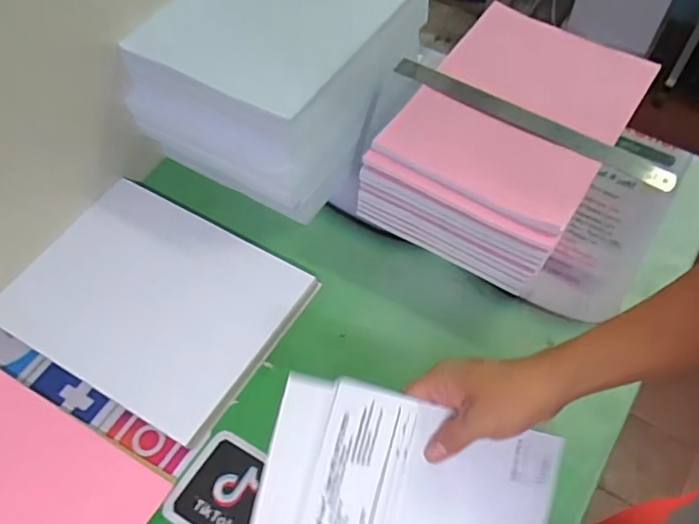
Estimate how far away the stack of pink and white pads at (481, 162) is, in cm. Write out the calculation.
Edges: (561, 30), (431, 252)
Physical span: about 30.0 cm
Span in pixels = sqrt((561 - 431)^2 + (252 - 30)^2) = 257 px
Focal length: about 580 px
Distance from the camera = focal length * physical span / span in pixels = 580 * 30.0 / 257 = 67.7 cm
